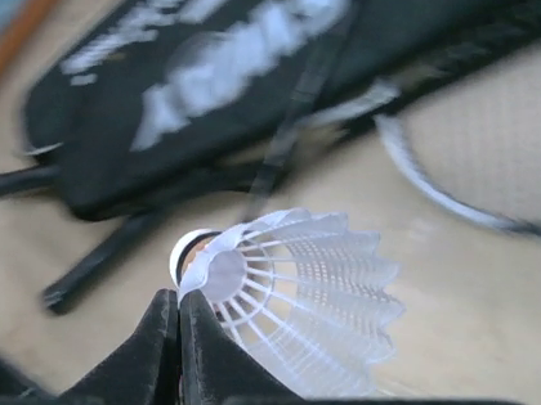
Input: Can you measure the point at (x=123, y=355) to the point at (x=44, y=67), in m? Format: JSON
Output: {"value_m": 0.590}
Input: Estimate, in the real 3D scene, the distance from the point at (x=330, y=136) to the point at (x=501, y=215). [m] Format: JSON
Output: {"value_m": 0.121}
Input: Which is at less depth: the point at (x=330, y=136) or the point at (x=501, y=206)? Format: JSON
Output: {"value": "point at (x=501, y=206)"}
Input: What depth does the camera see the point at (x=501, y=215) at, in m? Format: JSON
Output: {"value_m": 0.346}
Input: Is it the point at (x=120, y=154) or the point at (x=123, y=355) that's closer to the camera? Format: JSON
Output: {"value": "point at (x=123, y=355)"}
